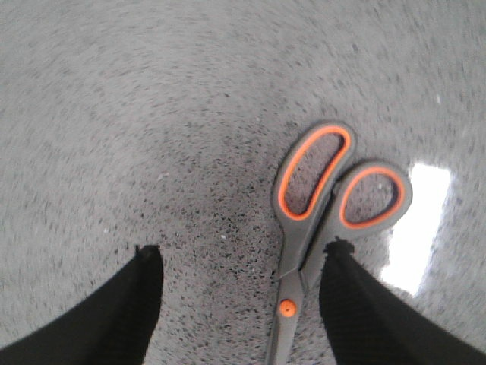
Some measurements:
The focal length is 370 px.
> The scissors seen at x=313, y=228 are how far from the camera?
The scissors seen at x=313, y=228 sit about 23.6 cm away.
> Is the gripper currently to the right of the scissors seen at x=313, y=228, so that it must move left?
No
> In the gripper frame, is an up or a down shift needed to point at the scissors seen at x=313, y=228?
Go down.
